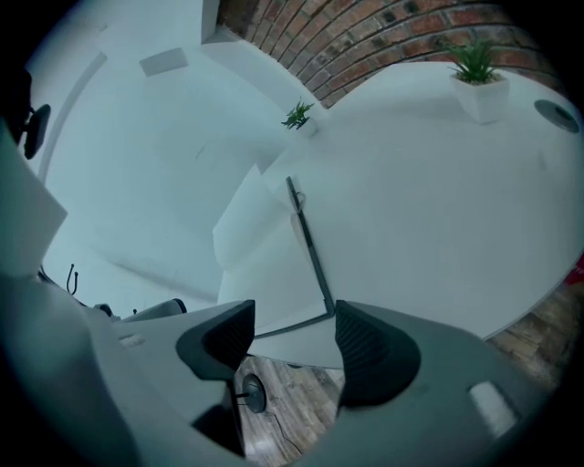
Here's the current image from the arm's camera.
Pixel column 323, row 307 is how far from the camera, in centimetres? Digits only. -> 12.6
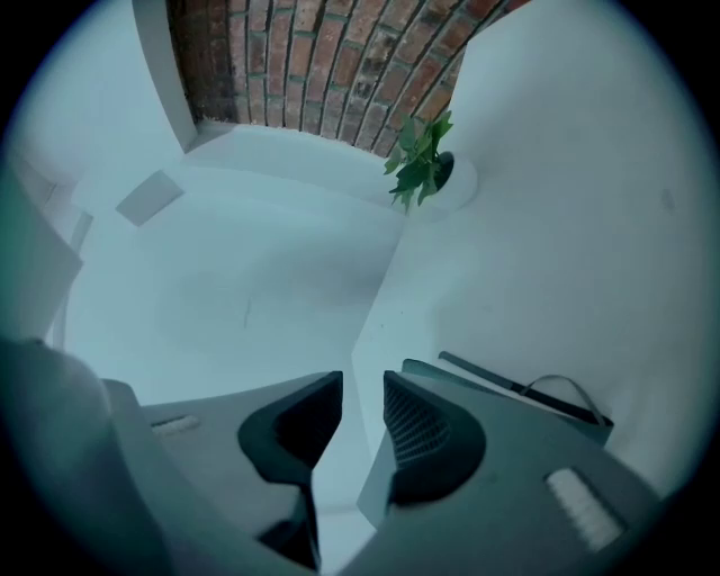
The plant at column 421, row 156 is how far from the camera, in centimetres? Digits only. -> 12.5
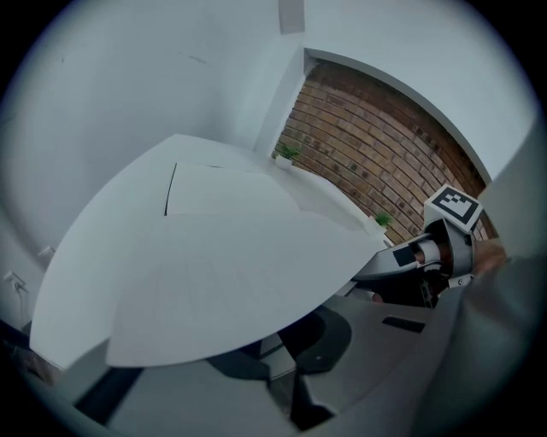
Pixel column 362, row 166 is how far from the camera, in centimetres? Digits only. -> 62.4
